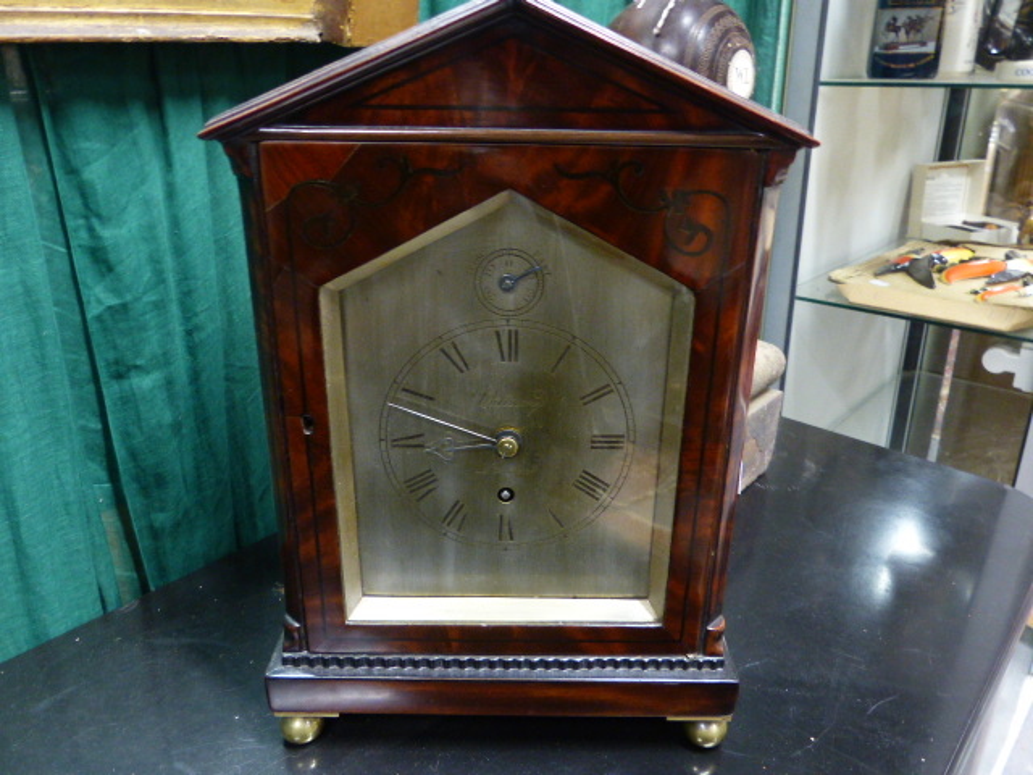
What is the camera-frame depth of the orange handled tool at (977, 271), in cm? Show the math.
Edge pixels: (940, 276), (1005, 265)
True size parallel to the image plane ≈ 10.9 cm
Size in the image = √((1005 − 940)² + (276 − 265)²) = 66 px
Focal length ≈ 860 px
Distance = focal length × true size ÷ size in the image = 860 × 10.9 ÷ 66 = 142.0 cm
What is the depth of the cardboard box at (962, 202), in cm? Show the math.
Edge pixels: (907, 224), (1018, 225)
True size parallel to the image plane ≈ 20.9 cm
Size in the image = √((1018 − 907)² + (225 − 224)²) = 111 px
Distance = focal length × true size ÷ size in the image = 860 × 20.9 ÷ 111 = 161.9 cm
